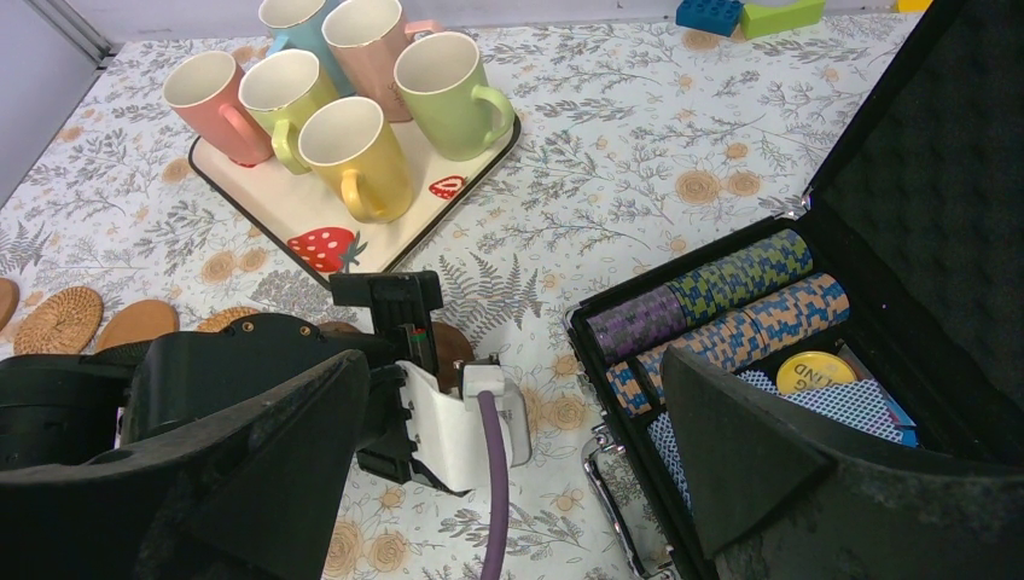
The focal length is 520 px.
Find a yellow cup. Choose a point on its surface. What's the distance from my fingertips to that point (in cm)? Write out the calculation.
Where the fingertips would meet: pixel (514, 360), depth ≈ 14.9 cm
Yellow cup: pixel (374, 174), depth ≈ 46.2 cm
Ahead = object depth - fingertip depth = 46.2 - 14.9 = 31.3 cm
Right of the fingertips ≈ -12.5 cm
Down from the fingertips ≈ -12.6 cm
Distance = sqrt(ahead^2 + right^2 + down^2) = sqrt(31.3^2 + (-12.5)^2 + (-12.6)^2) = 36.0 cm
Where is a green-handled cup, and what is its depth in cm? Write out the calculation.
Position in the image: (453, 102)
Opposite edges: (421, 39), (484, 149)
Span in the image = sqrt((484 - 421)^2 + (149 - 39)^2) = 127 px
Actual span ≈ 11.6 cm
Depth = focal length * actual span / span in the image = 520 * 11.6 / 127 = 47.5 cm
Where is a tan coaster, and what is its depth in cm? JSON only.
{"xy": [147, 319], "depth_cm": 53.6}
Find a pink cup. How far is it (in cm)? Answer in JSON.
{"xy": [201, 85], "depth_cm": 54.9}
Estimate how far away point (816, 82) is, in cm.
51.2
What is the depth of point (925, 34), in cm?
29.0
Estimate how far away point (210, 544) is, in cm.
7.4
